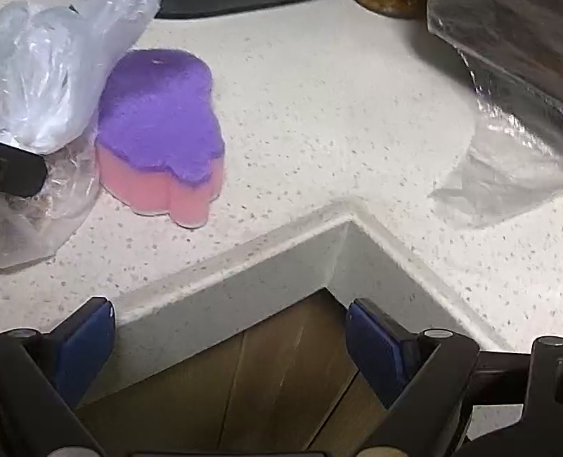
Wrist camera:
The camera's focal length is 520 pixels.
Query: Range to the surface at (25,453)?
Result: That's 5.7 cm.
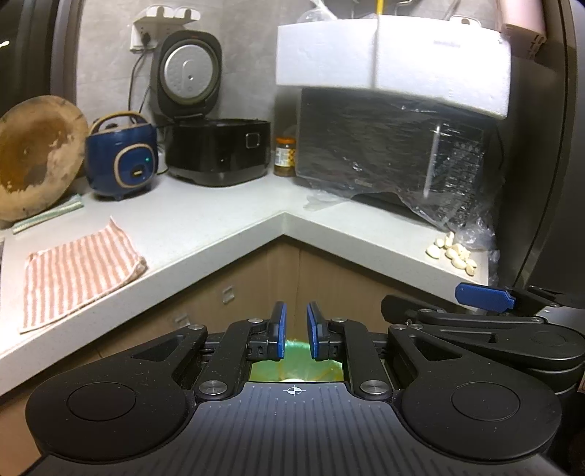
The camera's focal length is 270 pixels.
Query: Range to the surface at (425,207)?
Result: That's 54.2 cm.
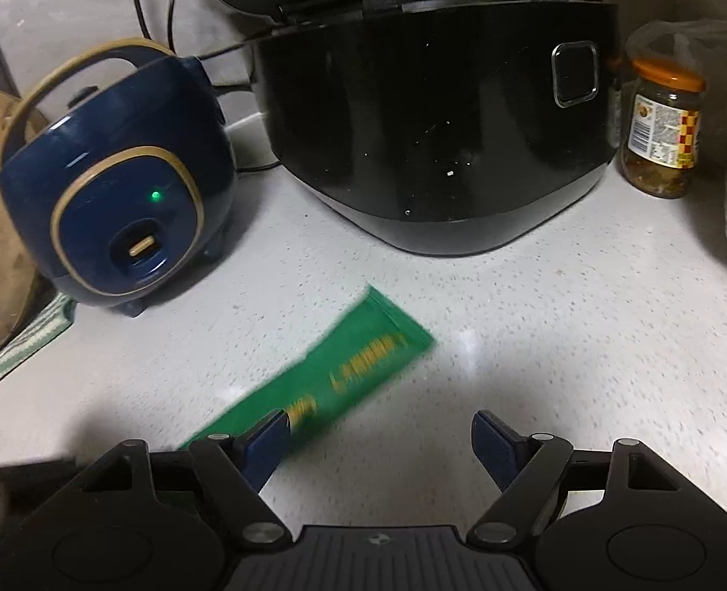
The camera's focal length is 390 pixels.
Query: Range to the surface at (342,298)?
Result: That's 26.3 cm.
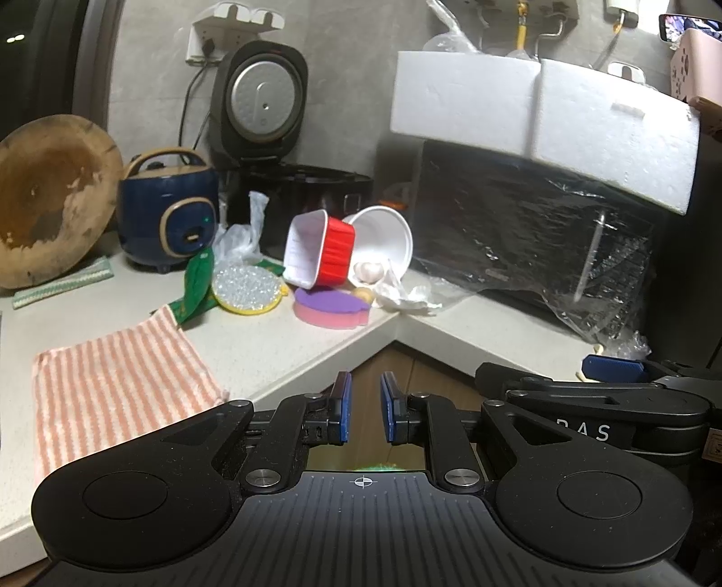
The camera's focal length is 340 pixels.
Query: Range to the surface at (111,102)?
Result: That's 47.1 cm.
